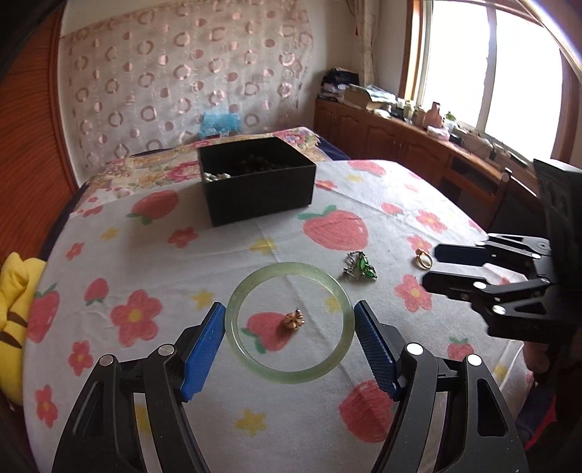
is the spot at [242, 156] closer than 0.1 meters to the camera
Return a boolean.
false

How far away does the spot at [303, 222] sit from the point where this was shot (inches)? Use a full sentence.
The spot at [303, 222] is at a depth of 10.2 inches.

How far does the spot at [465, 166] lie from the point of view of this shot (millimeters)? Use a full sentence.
The distance between the lens and the spot at [465, 166] is 906 millimeters.

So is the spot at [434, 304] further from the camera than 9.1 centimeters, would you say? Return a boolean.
true

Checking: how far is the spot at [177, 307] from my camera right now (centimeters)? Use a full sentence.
Relative to the camera, the spot at [177, 307] sits at a depth of 16.6 centimeters.

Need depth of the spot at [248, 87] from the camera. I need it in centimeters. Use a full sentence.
The camera is separated from the spot at [248, 87] by 162.7 centimeters.

